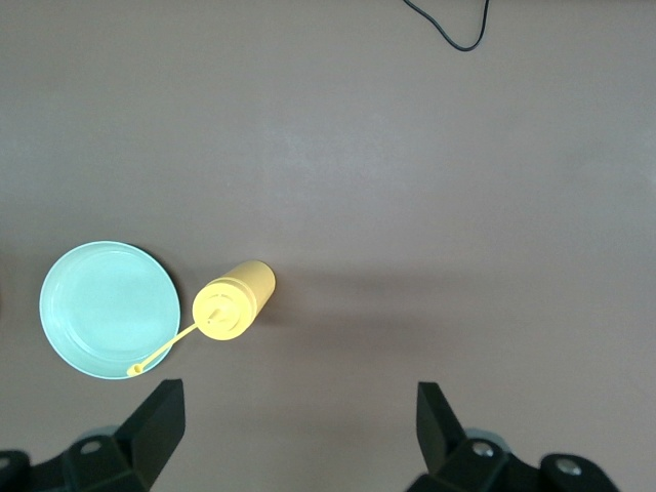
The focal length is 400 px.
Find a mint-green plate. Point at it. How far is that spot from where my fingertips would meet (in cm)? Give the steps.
Where the fingertips would meet: at (304, 392), depth ≈ 16.4 cm
Mint-green plate: at (110, 304), depth ≈ 57.1 cm
Ahead = object depth − fingertip depth = 57.1 − 16.4 = 40.7 cm
Right of the fingertips ≈ -30.8 cm
Down from the fingertips ≈ 2.3 cm
Distance = √(ahead² + right² + down²) = √(40.7² + (-30.8)² + 2.3²) = 51.1 cm
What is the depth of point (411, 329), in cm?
57.3
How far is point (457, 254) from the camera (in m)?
0.56
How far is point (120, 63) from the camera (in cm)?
54.2
